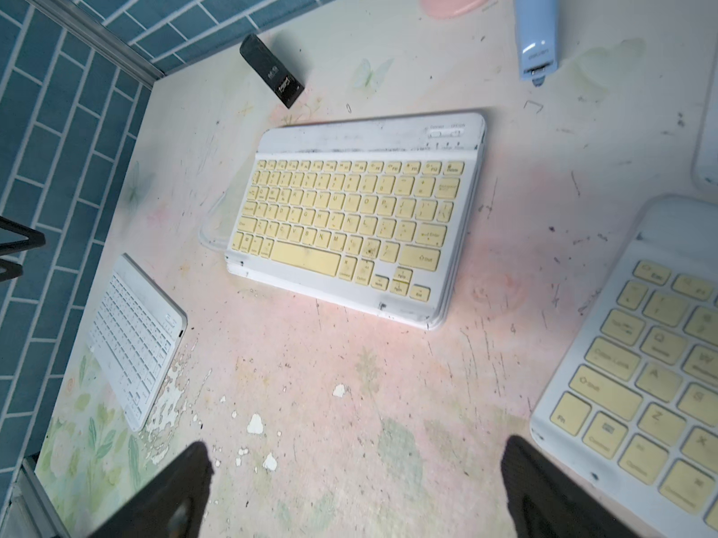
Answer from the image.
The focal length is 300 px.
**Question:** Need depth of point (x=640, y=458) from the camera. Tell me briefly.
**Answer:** Approximately 15.7cm.

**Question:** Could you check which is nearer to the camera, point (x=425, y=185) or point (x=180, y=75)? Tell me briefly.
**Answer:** It looks like point (x=425, y=185) is nearer.

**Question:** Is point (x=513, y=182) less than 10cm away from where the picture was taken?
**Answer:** no

